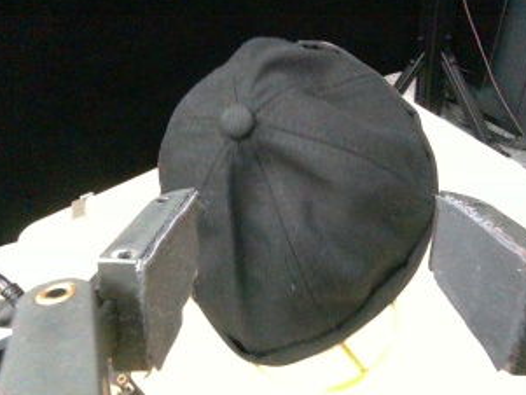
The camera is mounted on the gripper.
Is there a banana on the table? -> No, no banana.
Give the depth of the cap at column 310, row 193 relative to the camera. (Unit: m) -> ~0.177 metres.
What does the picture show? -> A black fabric cap with a button on top sits over a white table, between two dark gripper jaws.
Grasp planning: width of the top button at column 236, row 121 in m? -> ~0.015 metres.
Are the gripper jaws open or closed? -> Open, spread apart.
